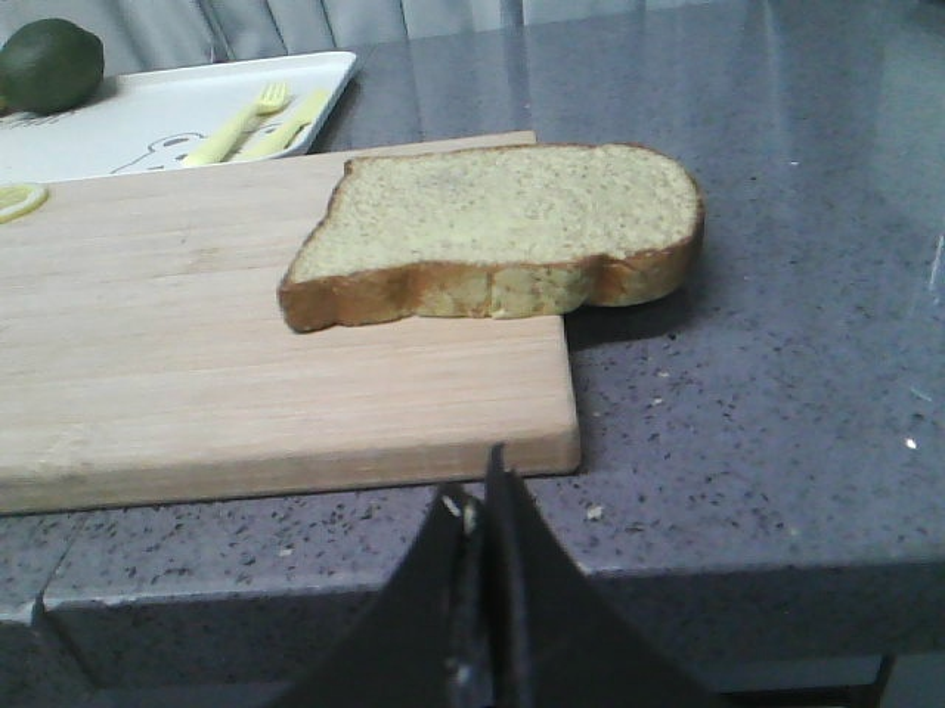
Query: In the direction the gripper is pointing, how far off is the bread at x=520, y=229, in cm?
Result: 15.3 centimeters.
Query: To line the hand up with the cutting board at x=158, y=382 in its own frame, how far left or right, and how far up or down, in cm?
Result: Left 10.1 centimeters / down 2.3 centimeters.
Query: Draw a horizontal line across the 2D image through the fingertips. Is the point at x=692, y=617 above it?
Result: No.
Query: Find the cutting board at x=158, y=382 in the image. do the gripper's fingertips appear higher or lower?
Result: Lower.
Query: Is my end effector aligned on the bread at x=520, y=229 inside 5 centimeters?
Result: Yes.
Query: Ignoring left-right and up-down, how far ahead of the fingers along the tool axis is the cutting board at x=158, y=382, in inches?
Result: 4.4 inches.
